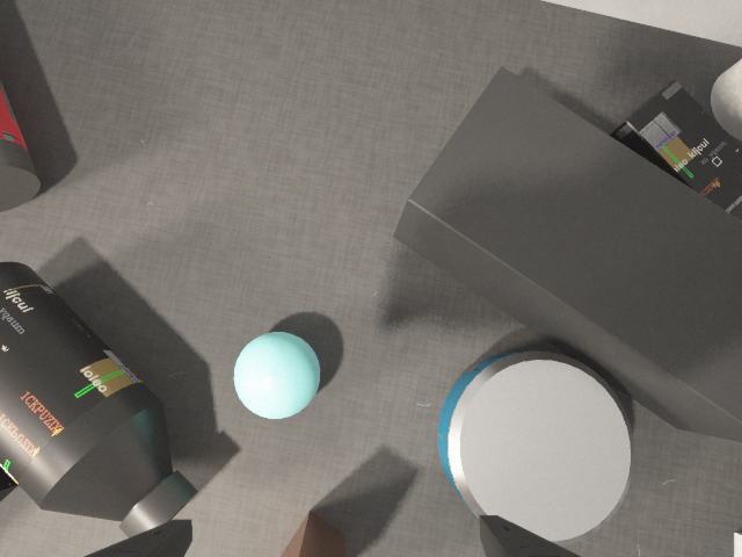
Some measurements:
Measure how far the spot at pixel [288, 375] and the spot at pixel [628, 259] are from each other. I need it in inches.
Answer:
5.9 inches
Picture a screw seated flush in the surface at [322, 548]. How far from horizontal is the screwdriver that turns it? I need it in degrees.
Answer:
0°
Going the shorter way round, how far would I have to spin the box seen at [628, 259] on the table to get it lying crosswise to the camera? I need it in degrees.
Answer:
34°
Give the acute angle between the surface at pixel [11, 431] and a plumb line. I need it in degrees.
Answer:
77°
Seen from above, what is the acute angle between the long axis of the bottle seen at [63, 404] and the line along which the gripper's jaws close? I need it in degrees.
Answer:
45°
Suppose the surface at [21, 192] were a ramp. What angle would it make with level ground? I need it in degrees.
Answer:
90°
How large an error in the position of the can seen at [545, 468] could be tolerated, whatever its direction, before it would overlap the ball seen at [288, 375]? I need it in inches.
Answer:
2.4 inches
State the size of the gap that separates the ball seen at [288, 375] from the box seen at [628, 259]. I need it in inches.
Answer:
2.8 inches
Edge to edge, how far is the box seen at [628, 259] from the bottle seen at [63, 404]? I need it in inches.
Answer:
5.4 inches
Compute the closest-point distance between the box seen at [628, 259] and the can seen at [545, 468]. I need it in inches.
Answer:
0.3 inches
